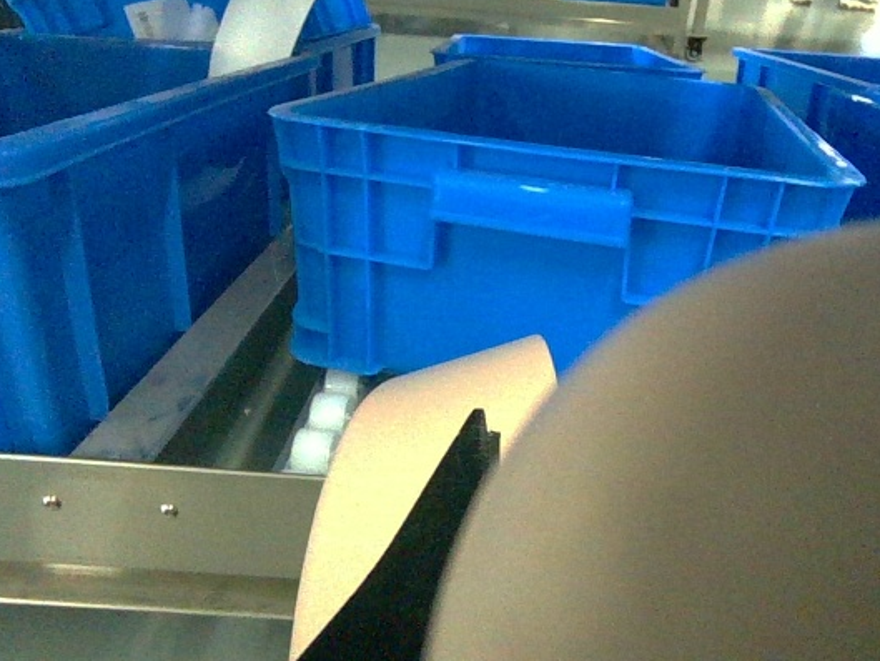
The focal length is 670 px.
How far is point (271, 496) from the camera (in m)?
0.312
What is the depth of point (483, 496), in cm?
7.3
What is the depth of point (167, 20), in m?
0.723
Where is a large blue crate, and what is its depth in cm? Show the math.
Position in the image: (484, 202)
Edge pixels: (293, 218), (844, 209)
Apparent size = √((844 − 293)² + (218 − 209)²) = 551 px
True size ≈ 29.9 cm
Distance = focal length × true size / apparent size = 670 × 29.9 / 551 = 36.4 cm
